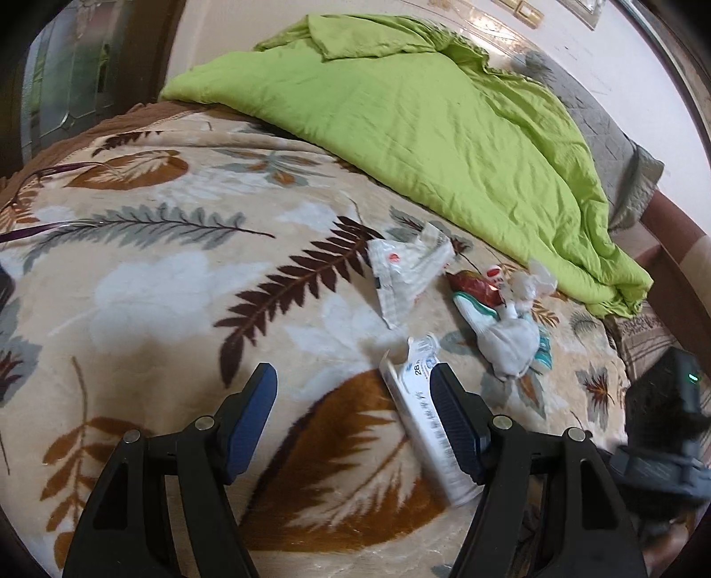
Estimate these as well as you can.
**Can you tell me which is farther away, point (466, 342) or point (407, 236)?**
Point (407, 236) is more distant.

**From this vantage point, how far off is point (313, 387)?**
Its depth is about 6.2 inches.

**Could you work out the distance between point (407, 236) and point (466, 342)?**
approx 6.3 inches

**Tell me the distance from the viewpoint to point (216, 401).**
It's roughly 4.9 inches from the lens.

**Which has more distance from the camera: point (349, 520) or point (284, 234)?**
Point (284, 234), by depth.

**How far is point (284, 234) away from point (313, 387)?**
~5.3 inches

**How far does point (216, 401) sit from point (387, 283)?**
~6.0 inches

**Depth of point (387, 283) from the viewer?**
8.6 inches or so.

